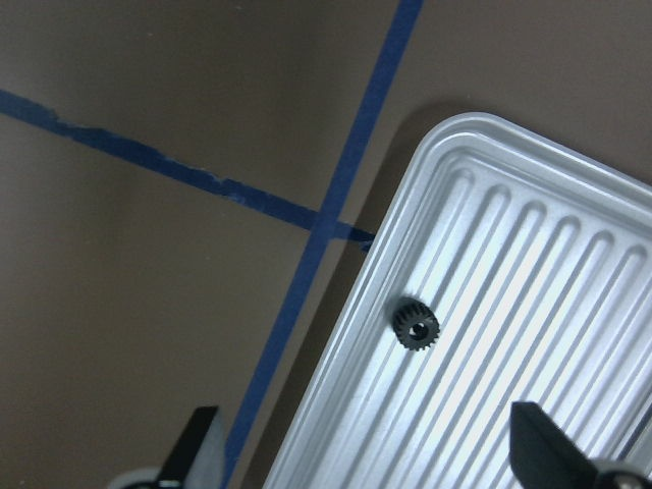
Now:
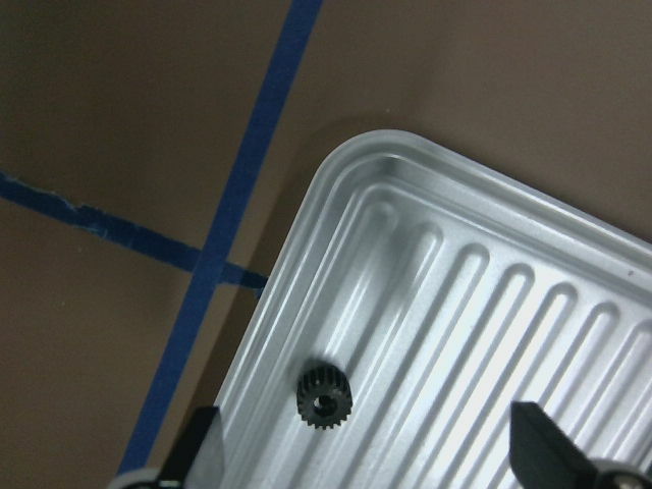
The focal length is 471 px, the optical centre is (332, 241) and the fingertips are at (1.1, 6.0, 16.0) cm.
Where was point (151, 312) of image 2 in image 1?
[276, 264]
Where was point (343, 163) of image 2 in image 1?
[436, 140]
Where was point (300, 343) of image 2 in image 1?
[394, 285]
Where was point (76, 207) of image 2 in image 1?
[221, 180]
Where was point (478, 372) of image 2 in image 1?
[535, 304]
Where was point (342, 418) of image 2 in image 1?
[431, 341]
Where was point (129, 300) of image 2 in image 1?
[260, 254]
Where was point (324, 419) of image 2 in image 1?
[418, 342]
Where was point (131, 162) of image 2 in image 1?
[266, 143]
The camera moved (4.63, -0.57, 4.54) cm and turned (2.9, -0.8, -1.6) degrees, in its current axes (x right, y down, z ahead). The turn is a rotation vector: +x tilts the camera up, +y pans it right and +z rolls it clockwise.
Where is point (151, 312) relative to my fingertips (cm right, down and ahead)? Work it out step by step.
In image 1: (276, 264)
Lens distortion: small
Corrected for the turn = (276, 264) rotated by (-2.9, 0.8, 1.6) degrees = (282, 286)
Shift in x = 282 - 151 = 131 px
Pixels from centre = 282 - 332 = -50 px
Depth = (focal length * move right - pixels from centre * move ahead) / shift = (471 * 4.63 - (-50) * 4.54) / 131 = (2180.73 - (-227)) / 131 = 2407.73 / 131 = 18.4 cm
Right of the camera = (x - centre x) * depth / focal length = (151 - 332) * 18.4 / 471 = -7.1 cm
Down from the camera = (y - centre y) * depth / focal length = (312 - 241) * 18.4 / 471 = 2.8 cm
Offset = (right, down, depth) - fingertips = (-7.1, 2.8, 18.4) - (1.1, 6.0, 16.0) = (-8.2, -3.2, 2.4) cm
If I closed now, would that point be between the fingertips? no
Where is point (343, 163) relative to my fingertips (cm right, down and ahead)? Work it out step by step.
In image 1: (436, 140)
Lens distortion: small
Corrected for the turn = (436, 140) rotated by (-2.9, 0.8, 1.6) degrees = (444, 167)
Shift in x = 444 - 343 = 101 px
Pixels from centre = 444 - 332 = 112 px
Depth = (focal length * move right - pixels from centre * move ahead) / shift = (471 * 4.63 - 112 * 4.54) / 101 = (2180.73 - 508.48) / 101 = 1672.25 / 101 = 16.6 cm
Right of the camera = (x - centre x) * depth / focal length = (343 - 332) * 16.6 / 471 = 0.4 cm
Down from the camera = (y - centre y) * depth / focal length = (163 - 241) * 16.6 / 471 = -2.7 cm
Offset = (right, down, depth) - fingertips = (0.4, -2.7, 16.6) - (1.1, 6.0, 16.0) = (-0.7, -8.7, 0.6) cm
If I closed now, would that point be between the fingertips? no
